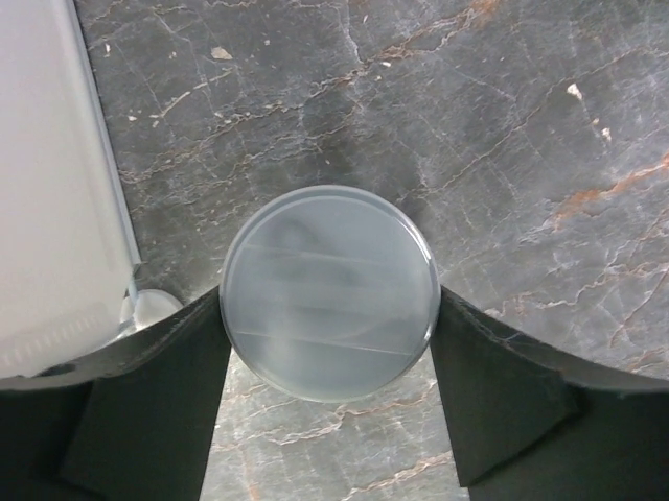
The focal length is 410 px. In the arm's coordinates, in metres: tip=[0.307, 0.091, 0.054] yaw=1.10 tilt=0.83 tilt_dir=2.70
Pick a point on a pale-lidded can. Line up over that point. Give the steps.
Pale-lidded can: at (329, 282)
Spot straight below the gripper: (329, 297)
Offset right in the picture ≈ 0.001 m
Offset up in the picture ≈ 0.009 m
Picture right, in the arm's axes = (cos(yaw), sin(yaw)) = (cos(1.10), sin(1.10)) = (0.454, 0.891)
Picture up, in the arm's axes = (-sin(yaw), cos(yaw)) = (-0.891, 0.454)
Move = offset right × picture right + offset up × picture up = 0.001 × (0.454, 0.891) + 0.009 × (-0.891, 0.454) = (-0.008, 0.005) m
New position = tip + move = (0.307, 0.091) + (-0.008, 0.005) = (0.299, 0.096) m
Distance to move = √((-0.008)² + 0.005²) = 0.009 m
Lined up before moving (within 0.02 m)? 0.009 < 0.02, so yes
